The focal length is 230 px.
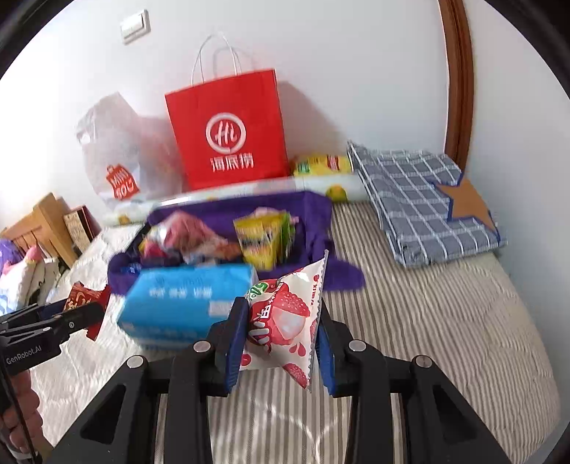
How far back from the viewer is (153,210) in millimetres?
433

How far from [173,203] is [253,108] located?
0.26 meters

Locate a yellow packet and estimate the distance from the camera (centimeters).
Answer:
(264,241), 27.1 centimeters

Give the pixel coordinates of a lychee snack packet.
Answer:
(282,321)

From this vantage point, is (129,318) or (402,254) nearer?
(129,318)

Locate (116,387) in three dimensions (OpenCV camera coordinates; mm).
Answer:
(-53, 48, 43)

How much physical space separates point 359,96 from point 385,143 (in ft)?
0.47

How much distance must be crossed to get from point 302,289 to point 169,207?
425 millimetres

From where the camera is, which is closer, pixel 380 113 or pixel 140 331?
pixel 140 331

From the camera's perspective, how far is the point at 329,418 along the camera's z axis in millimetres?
148

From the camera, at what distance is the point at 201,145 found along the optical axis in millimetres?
432

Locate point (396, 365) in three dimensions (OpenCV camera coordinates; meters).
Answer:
(0.041, 0.047, 0.064)

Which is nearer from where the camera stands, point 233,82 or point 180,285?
point 180,285

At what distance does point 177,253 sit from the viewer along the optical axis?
0.28 m

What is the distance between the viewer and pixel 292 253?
320 mm

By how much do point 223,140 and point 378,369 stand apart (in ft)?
1.51

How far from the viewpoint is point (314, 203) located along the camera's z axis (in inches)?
15.55

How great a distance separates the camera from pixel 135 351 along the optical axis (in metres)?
0.21

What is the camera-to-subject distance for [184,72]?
1.344ft
